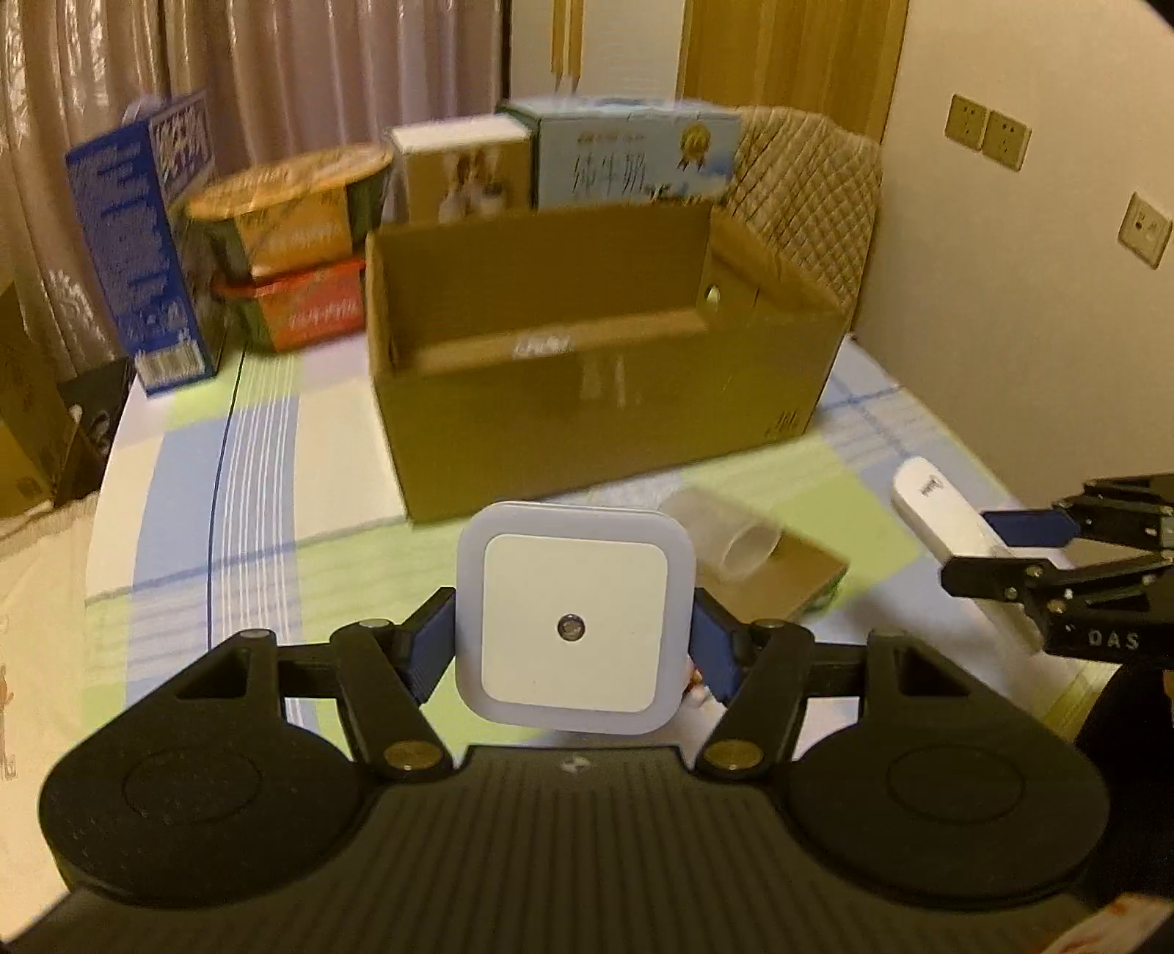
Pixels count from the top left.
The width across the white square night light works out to 2 inches.
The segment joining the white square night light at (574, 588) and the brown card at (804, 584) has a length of 9 inches.
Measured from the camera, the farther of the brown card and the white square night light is the brown card.
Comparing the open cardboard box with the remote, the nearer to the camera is the remote.
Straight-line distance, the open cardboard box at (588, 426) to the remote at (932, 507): 8 inches.
